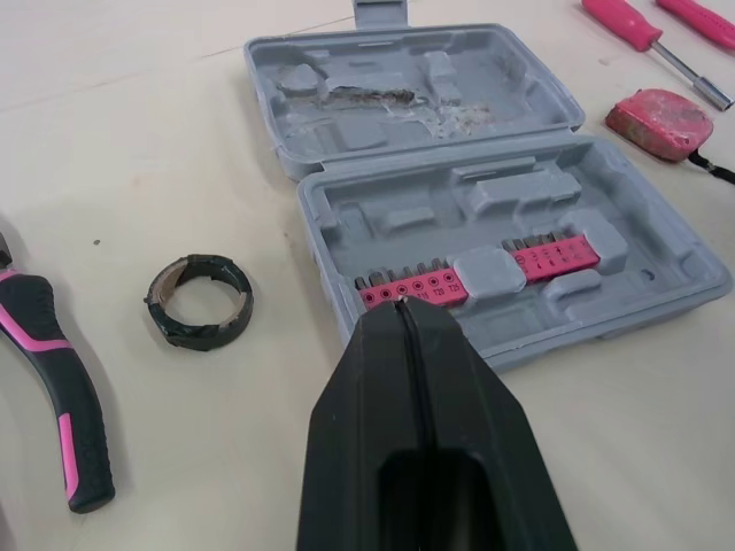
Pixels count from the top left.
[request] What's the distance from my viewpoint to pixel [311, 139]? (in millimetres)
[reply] About 271 mm.
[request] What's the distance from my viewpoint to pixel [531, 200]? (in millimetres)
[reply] About 249 mm.
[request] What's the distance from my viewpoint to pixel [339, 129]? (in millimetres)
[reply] About 277 mm.
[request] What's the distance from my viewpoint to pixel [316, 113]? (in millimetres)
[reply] About 285 mm.
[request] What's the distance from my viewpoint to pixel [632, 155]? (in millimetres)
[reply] About 308 mm.
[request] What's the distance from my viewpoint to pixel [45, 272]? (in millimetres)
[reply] About 205 mm.
